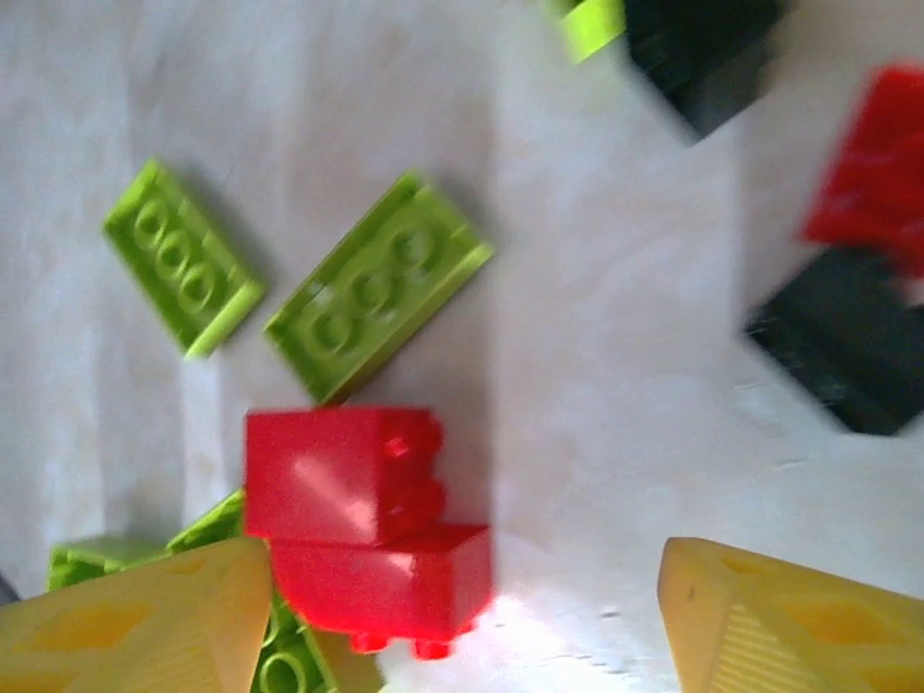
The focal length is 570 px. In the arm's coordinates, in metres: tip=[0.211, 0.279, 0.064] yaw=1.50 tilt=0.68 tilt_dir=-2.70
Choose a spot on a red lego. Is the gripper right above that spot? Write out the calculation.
Red lego: pixel (419, 588)
Where the gripper would land: (545, 517)
Error right in the picture ≈ -0.021 m
Error up in the picture ≈ -0.012 m
Picture right, in the arm's axes = (cos(yaw), sin(yaw)) = (cos(1.50), sin(1.50)) = (0.071, 0.997)
Picture up, in the arm's axes = (-sin(yaw), cos(yaw)) = (-0.997, 0.071)
Move = error right × picture right + error up × picture up = -0.021 × (0.071, 0.997) + (-0.012) × (-0.997, 0.071) = (0.010, -0.022) m
Goal = tip + move = (0.211, 0.279) + (0.010, -0.022) = (0.221, 0.257) m
Distance to move = √(0.010² + (-0.022)²) = 0.024 m
Lined up (within 0.02 m)? 0.024 ≥ 0.02, so no
